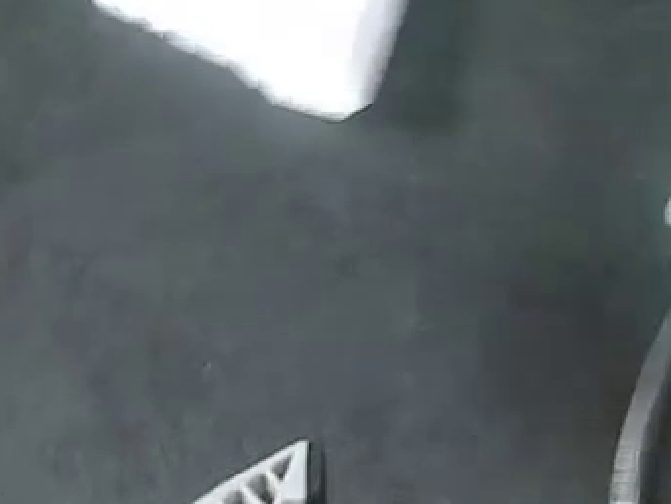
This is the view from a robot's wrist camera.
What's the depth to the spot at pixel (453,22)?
19.7 cm
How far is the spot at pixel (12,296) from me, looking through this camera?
21.2 cm
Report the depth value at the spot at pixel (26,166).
21.6 cm
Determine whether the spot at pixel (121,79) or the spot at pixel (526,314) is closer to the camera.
The spot at pixel (526,314)
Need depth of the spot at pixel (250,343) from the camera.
19.6 cm
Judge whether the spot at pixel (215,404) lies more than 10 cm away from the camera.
Yes
